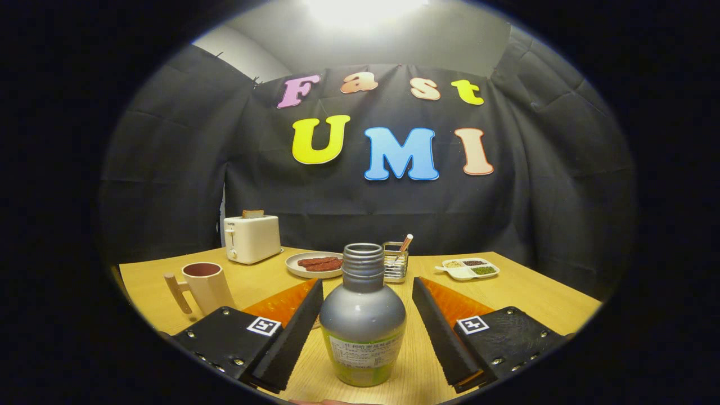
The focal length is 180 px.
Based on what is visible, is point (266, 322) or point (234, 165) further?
point (234, 165)

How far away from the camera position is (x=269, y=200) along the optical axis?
86.3 centimetres

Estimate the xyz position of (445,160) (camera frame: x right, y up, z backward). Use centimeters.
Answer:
(37.1, 26.3, -76.2)

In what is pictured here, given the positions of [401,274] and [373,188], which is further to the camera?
[373,188]

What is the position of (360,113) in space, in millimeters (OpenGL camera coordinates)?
(-19, 567, -824)

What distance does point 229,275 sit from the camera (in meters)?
0.368

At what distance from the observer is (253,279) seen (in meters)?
0.375

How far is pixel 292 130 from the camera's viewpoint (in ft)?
2.842

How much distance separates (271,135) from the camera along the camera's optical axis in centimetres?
88.1

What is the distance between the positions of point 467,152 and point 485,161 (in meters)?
0.107

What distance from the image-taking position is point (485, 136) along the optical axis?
2.406 feet

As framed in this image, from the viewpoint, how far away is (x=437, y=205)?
756 mm

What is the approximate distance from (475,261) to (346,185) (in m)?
0.623

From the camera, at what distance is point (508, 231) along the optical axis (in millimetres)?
674

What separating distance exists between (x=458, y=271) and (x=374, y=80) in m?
1.165

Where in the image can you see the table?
(523, 298)

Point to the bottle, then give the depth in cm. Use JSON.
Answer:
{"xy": [363, 321], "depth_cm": 9.6}

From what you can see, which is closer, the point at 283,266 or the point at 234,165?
the point at 283,266

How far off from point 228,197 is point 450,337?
1.221 meters
